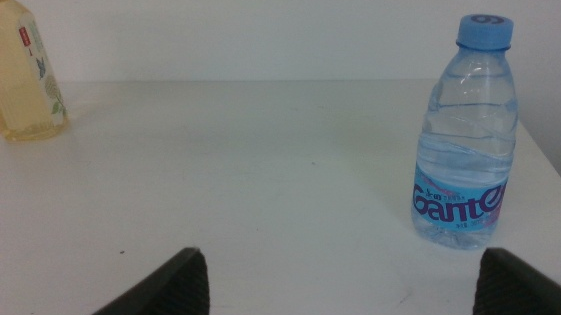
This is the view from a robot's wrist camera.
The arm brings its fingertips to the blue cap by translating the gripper 8.8cm to the right, 4.7cm up and 17.1cm forward.
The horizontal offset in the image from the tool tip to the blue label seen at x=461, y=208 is 9.1cm to the right.
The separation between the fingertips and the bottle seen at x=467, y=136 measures 20.1cm.
